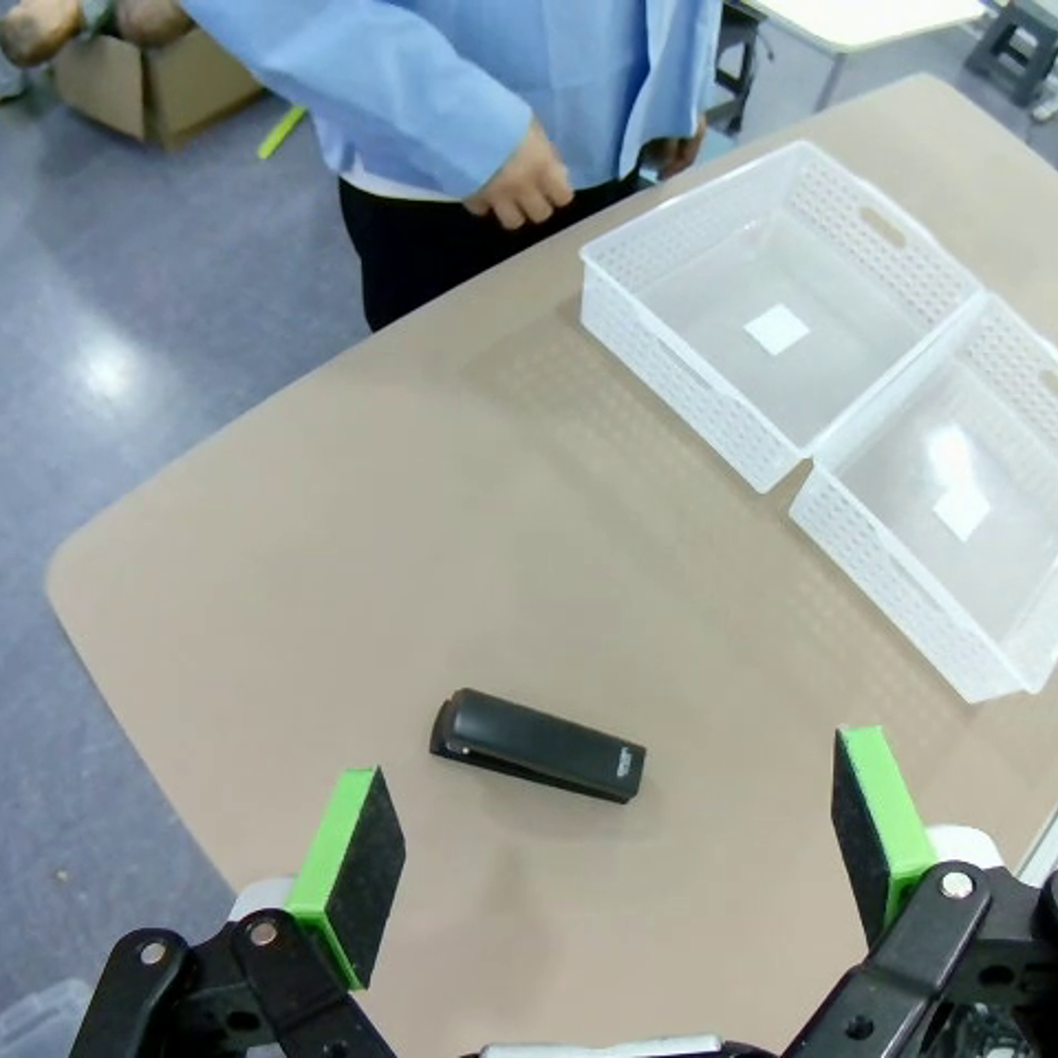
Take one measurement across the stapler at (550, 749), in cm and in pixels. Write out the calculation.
Actual span ≈ 11.5 cm
Opposite edges: (437, 718), (639, 773)
Apparent span = √((639 − 437)² + (773 − 718)²) = 209 px
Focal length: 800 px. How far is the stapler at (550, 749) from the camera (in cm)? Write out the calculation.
Depth = focal length × actual span / apparent span = 800 × 11.5 / 209 = 44.0 cm
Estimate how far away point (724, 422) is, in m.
0.532
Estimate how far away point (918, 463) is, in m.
0.591
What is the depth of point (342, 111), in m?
0.502
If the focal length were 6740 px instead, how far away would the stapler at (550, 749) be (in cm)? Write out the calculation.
Depth = focal length × actual span / apparent span = 6740 × 11.5 / 209 = 370.9 cm
